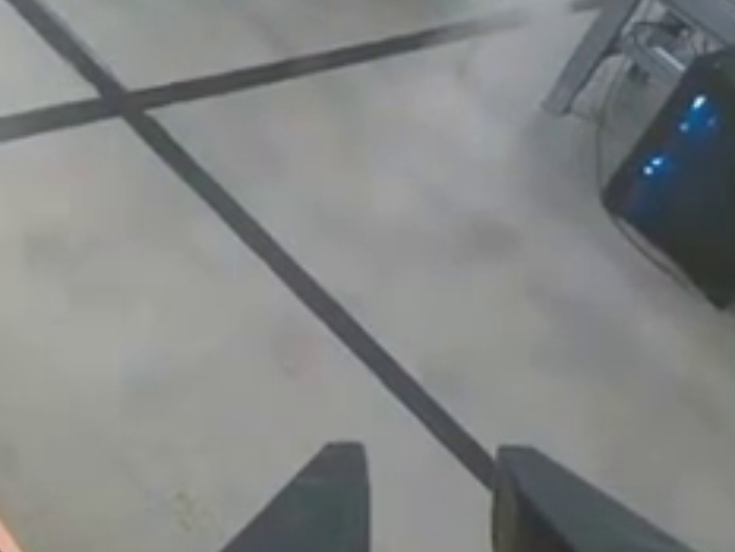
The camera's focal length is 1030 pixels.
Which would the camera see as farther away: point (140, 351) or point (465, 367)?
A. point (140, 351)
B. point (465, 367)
B
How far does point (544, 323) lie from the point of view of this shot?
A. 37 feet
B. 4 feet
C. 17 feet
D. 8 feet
D
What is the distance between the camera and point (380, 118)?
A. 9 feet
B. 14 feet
A
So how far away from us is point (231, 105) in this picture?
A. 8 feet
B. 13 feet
A
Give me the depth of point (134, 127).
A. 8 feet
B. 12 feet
A
